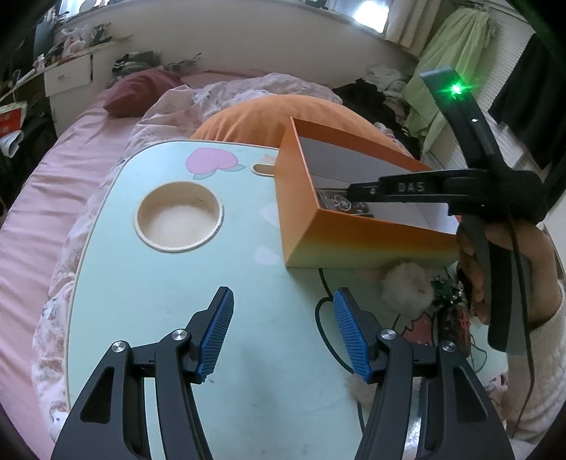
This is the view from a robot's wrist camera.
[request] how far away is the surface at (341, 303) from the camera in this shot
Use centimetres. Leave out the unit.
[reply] 10.4
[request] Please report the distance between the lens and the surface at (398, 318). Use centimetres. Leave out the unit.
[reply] 16.9
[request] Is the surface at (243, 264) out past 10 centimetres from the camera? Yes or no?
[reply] yes
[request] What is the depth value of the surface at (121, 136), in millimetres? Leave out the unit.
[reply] 499
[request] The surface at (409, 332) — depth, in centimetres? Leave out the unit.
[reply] 16.2
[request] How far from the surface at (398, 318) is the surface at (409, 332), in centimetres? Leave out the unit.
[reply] 1.9
